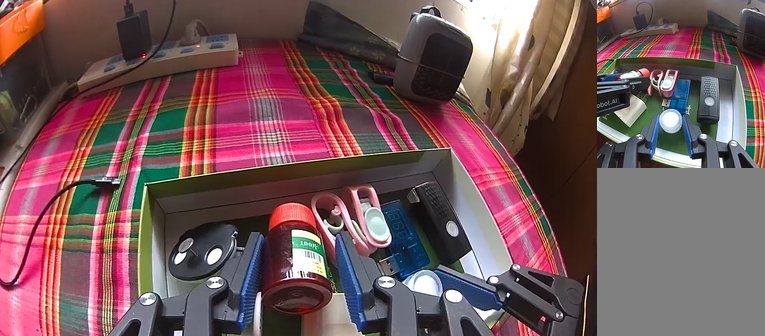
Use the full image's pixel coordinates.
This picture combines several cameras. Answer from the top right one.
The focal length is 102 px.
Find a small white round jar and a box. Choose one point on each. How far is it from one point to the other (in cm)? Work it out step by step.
Small white round jar: at (670, 121), depth ≈ 11.3 cm
Box: at (738, 96), depth ≈ 11.6 cm
Offset in the image plane ≈ 9.6 cm
Depth offset = 11.6 − 11.3 = 0.3 cm
Distance = √(offset in the image plane² + depth offset²) = √(9.6² + 0.3²) = 9.6 cm
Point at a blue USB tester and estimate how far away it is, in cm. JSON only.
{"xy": [679, 96], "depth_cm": 13.9}
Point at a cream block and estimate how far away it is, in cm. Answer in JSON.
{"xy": [632, 111], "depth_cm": 12.8}
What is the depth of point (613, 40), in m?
0.44
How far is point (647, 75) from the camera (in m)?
0.17
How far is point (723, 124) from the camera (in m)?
0.12
